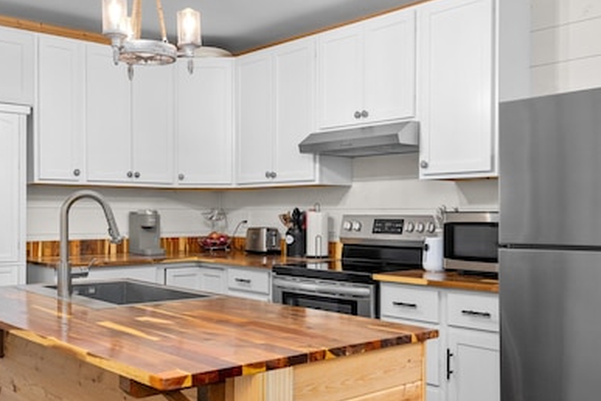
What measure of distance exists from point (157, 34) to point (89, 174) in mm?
1086

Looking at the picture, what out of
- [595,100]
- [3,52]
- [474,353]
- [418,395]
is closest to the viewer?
[418,395]

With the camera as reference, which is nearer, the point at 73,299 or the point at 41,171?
the point at 73,299

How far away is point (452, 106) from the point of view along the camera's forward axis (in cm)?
348

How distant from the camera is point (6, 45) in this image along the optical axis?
4.03m

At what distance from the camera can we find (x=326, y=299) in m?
3.62

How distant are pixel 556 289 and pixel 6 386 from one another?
2.23m

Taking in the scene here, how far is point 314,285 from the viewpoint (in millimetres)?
3689

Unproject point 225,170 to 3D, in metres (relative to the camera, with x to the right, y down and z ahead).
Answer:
(-0.54, -0.22, 4.87)

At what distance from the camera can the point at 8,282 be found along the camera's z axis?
12.9ft

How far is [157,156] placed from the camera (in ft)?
15.5

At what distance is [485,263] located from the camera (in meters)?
3.40

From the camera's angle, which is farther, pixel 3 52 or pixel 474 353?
pixel 3 52

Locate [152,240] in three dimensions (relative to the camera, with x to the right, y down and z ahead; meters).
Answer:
(-1.06, 0.29, 4.80)

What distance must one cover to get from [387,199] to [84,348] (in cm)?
281

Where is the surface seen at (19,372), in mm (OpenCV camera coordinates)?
(-1134, 692, 2670)

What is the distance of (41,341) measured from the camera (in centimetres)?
178

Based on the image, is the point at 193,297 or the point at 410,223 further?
the point at 410,223

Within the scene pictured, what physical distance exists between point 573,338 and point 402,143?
1.50 m

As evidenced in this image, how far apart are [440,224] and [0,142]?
2606mm

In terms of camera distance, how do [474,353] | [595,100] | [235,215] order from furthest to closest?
[235,215] → [474,353] → [595,100]

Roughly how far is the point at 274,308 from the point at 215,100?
2.79 m

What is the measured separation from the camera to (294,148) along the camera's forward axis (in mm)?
4404
